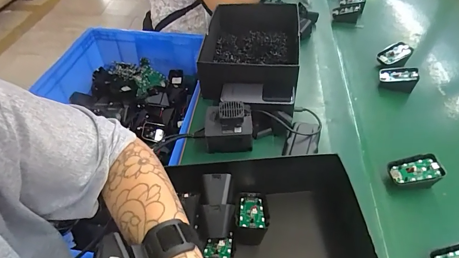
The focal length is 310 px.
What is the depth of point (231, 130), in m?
0.493
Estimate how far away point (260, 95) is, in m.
0.544
